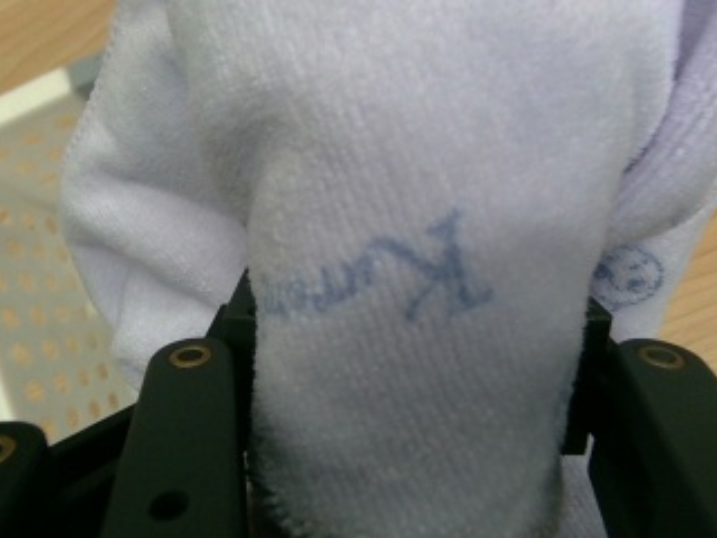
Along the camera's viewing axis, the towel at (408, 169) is 2.5 inches out.
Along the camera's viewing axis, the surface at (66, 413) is 7.4 inches out.
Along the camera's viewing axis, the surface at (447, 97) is 2.5 inches out.
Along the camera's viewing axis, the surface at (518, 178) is 2.6 inches out.
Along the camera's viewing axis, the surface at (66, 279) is 8.8 inches out.
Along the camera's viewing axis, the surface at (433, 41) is 2.5 inches out.
